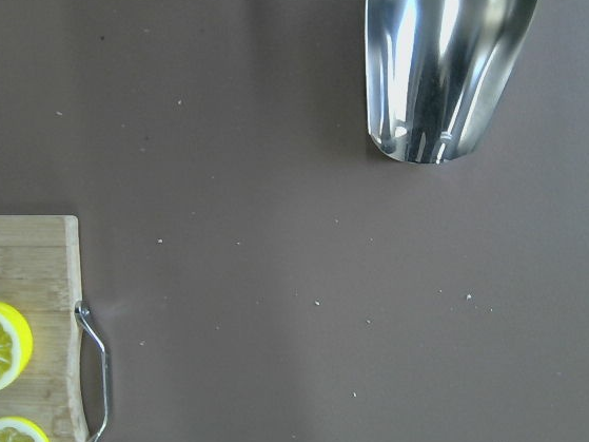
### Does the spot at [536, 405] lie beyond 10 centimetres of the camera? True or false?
True.

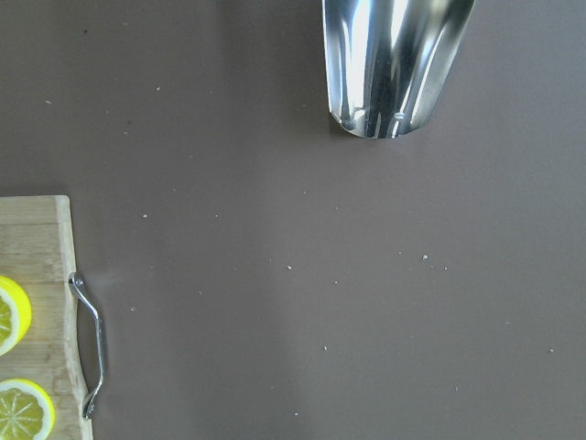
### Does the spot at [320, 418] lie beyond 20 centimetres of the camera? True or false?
True.

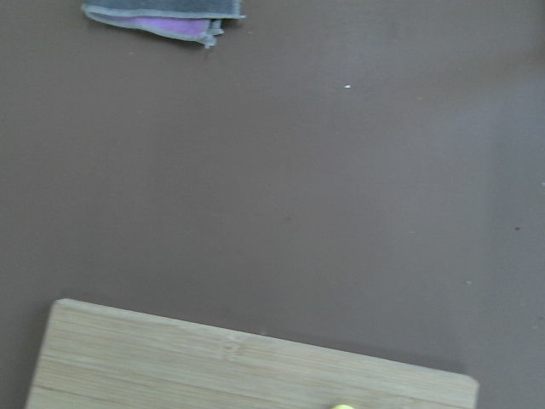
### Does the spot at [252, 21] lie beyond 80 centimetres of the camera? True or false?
False.

